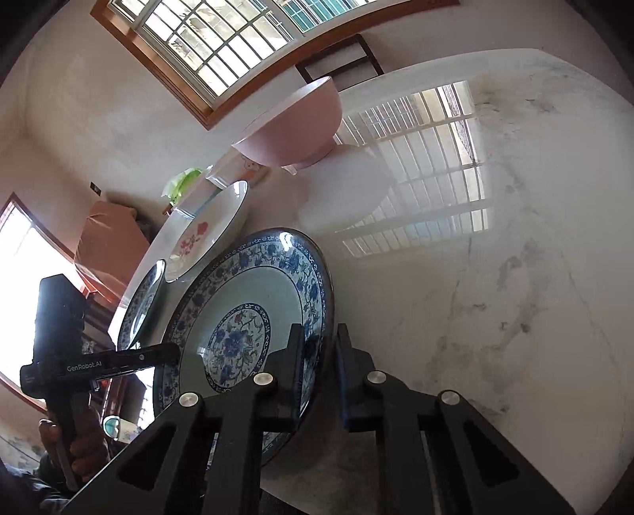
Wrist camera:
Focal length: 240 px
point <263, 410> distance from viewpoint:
0.065 m
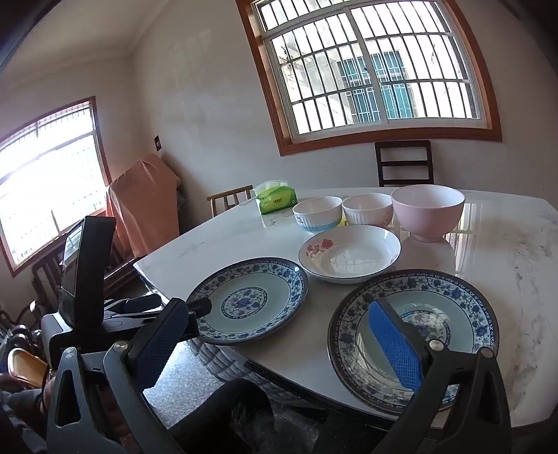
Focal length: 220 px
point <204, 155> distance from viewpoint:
1.909 m
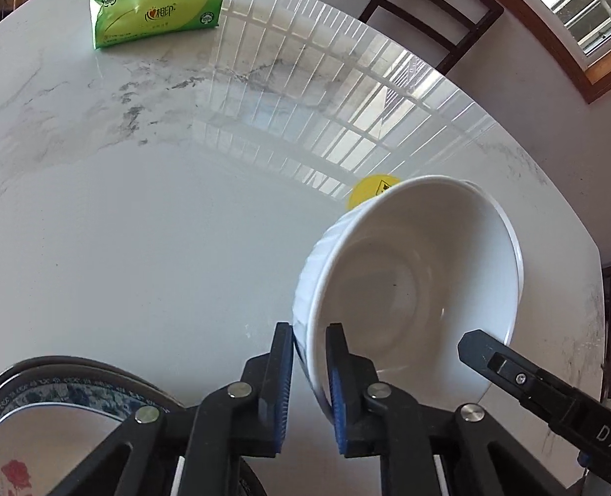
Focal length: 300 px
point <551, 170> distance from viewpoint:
0.985 m
